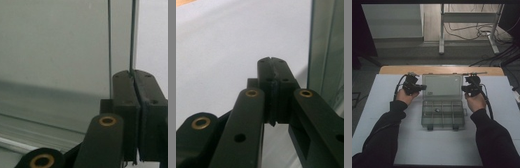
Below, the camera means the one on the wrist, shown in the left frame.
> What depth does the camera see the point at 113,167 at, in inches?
Roughly 2.0 inches
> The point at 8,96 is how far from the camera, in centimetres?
Roughly 19.4 centimetres
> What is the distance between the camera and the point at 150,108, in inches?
Roughly 2.9 inches
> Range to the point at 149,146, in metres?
Roughly 0.075 metres
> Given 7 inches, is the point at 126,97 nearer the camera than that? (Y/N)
Y
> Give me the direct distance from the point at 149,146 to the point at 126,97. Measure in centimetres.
Roughly 2.0 centimetres
